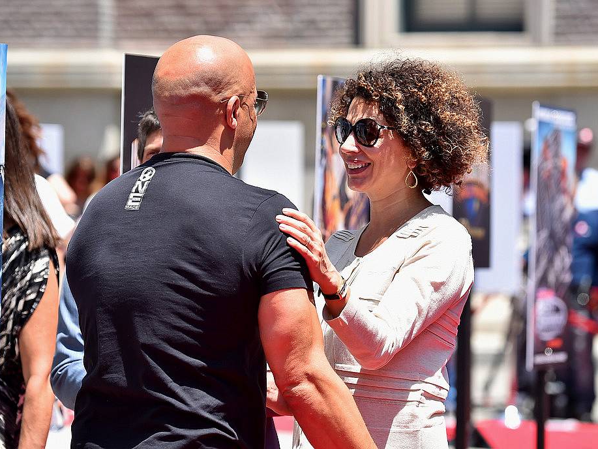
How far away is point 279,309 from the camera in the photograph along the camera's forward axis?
3813 mm

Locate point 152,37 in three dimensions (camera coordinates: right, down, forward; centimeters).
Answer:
(-173, -220, 2141)

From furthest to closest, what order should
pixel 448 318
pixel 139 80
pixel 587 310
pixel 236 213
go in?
pixel 587 310 → pixel 139 80 → pixel 448 318 → pixel 236 213

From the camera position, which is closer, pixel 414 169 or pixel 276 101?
pixel 414 169

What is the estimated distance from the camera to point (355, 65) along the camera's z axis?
20.1 m

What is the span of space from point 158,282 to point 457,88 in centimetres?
186

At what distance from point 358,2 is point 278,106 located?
5.04 ft

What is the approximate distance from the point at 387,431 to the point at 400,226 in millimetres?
678

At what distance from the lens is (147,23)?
21407 mm

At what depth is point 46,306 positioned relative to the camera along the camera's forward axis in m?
5.14

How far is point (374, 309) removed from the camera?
188 inches

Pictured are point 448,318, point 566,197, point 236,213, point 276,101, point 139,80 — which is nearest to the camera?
point 236,213

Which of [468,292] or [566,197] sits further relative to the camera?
[566,197]

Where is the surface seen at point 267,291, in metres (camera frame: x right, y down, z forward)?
(-0.07, 0.14, 3.81)

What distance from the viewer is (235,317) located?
12.6 feet

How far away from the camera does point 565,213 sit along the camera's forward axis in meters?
10.2

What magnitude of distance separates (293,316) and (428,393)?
1087 millimetres

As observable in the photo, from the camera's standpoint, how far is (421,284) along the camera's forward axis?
15.5 feet

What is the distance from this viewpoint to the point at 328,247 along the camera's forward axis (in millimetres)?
5508

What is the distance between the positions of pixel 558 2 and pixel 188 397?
16.9m

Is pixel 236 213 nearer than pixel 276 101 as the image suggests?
Yes

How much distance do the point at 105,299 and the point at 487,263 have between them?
5.80 m

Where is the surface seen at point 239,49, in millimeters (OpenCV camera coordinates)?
(-137, -398, 4137)
